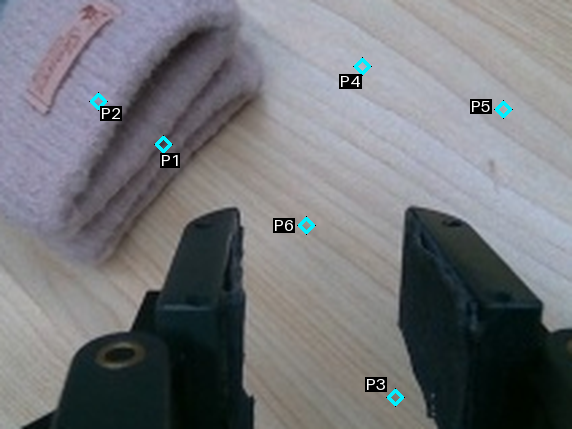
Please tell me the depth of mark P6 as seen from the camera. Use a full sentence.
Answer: The distance from the camera to mark P6 is 16.7 cm.
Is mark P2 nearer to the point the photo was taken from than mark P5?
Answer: Yes.
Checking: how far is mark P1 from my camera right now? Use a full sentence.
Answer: Seen from the camera, mark P1 lies at a depth of 15.8 cm.
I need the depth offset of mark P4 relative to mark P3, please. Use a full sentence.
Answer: Seen from the camera, mark P4 lies further off than mark P3 by about 2.6 cm.
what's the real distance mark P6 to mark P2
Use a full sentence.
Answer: Measured in 3D, the distance from mark P6 to mark P2 is 6.6 cm.
